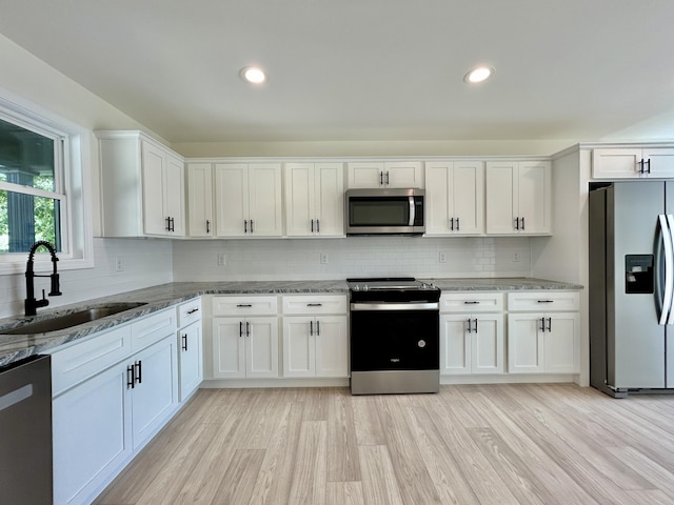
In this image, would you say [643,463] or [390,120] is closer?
[643,463]

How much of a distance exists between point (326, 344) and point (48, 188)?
2431 mm

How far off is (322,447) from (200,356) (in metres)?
1.40

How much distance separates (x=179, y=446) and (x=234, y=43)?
2602 millimetres

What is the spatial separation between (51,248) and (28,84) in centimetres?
105

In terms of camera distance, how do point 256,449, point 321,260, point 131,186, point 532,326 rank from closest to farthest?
1. point 256,449
2. point 131,186
3. point 532,326
4. point 321,260

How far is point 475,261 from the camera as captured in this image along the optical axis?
141 inches

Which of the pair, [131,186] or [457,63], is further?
[131,186]

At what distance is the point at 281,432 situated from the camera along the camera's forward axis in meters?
2.21

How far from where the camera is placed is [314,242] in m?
3.55

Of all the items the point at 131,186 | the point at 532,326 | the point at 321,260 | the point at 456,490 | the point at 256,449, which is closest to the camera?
the point at 456,490

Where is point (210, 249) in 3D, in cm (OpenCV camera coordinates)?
(-144, -3, 353)

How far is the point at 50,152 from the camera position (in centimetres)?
221

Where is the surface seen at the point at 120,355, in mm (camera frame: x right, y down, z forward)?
(-1217, 577, 1754)

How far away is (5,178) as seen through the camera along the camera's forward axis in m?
1.90

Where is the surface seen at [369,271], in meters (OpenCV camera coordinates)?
(0.37, 0.22, 3.57)

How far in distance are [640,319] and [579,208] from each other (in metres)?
1.05

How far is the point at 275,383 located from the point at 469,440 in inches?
67.4

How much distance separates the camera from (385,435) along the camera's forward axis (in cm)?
217

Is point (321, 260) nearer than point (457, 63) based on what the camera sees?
No

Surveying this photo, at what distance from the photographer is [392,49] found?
1.95 m

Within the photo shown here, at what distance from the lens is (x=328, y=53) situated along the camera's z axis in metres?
1.98

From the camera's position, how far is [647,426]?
2236 millimetres
